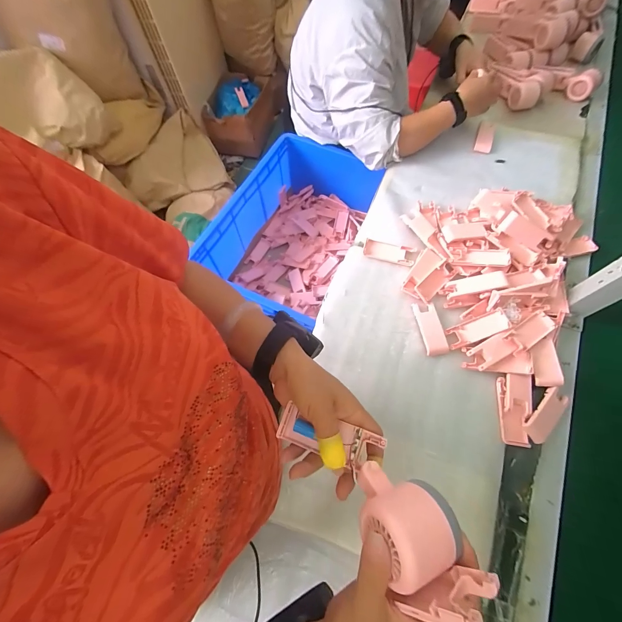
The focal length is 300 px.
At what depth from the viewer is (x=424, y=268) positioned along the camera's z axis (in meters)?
0.597

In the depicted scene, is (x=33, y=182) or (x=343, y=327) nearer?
(x=33, y=182)

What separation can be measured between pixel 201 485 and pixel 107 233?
202 millimetres

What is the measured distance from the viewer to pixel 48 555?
0.506 feet

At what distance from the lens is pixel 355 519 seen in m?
0.445

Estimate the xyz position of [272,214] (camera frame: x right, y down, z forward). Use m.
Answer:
(-0.128, -0.318, 0.996)

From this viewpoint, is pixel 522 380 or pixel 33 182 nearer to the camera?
pixel 33 182

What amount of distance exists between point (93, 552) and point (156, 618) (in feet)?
0.212

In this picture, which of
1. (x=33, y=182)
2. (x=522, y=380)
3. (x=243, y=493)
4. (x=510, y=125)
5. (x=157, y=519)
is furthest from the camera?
(x=510, y=125)

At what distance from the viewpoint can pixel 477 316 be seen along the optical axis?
549 millimetres

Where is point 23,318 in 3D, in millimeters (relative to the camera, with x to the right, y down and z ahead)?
(-147, 4, 154)

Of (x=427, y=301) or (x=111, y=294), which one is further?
(x=427, y=301)

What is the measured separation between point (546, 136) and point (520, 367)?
645 millimetres

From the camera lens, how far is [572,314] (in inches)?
21.94

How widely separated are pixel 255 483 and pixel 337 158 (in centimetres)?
86.3

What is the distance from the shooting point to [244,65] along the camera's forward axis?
63.65 inches

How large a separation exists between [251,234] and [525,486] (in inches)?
34.62

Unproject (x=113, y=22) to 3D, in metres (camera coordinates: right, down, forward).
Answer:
(-0.715, -1.045, 1.094)

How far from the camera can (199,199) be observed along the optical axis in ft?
4.400

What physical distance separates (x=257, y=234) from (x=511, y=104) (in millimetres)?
783

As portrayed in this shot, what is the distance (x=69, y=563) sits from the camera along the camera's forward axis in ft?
0.527

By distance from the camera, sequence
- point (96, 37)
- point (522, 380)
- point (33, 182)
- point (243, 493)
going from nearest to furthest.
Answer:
1. point (33, 182)
2. point (243, 493)
3. point (522, 380)
4. point (96, 37)

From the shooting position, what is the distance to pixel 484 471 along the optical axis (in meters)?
0.474
